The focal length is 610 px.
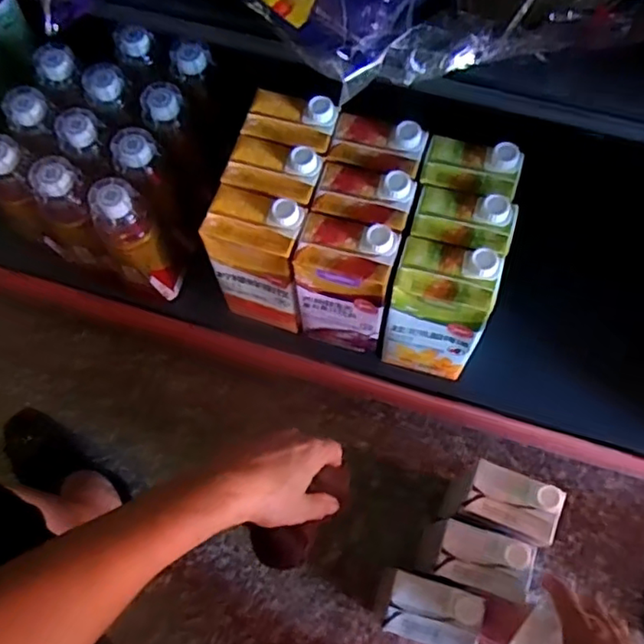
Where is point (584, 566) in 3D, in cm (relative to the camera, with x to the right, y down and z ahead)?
(33.5, 31.2, 76.1)

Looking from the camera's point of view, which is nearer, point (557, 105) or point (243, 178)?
point (557, 105)

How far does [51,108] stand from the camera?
2.345 feet

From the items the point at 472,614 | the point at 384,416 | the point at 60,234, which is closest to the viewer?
the point at 472,614

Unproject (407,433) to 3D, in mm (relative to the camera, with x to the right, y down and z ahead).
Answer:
(119, 155, 840)

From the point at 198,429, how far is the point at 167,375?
0.092 meters

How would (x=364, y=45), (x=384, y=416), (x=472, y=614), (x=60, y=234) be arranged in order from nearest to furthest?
(x=364, y=45)
(x=472, y=614)
(x=60, y=234)
(x=384, y=416)

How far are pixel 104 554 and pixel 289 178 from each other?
1.324 ft

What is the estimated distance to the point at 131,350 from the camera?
0.900m

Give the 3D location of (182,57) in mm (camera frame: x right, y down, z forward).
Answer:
(-162, -308, 726)

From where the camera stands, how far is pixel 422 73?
36.4 centimetres

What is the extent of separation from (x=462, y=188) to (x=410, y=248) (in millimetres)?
89

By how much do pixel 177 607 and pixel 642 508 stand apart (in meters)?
0.622

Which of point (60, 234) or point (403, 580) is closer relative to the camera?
point (403, 580)

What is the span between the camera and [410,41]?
1.180 ft

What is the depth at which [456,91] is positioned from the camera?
38.1 centimetres

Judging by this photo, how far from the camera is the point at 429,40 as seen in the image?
36.0 centimetres

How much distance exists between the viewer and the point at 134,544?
1.179ft

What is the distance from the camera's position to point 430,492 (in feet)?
2.662

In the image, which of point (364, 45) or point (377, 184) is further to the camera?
point (377, 184)

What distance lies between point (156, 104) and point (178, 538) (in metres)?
0.500

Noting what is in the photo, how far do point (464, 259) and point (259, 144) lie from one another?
0.245 metres

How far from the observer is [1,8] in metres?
0.879
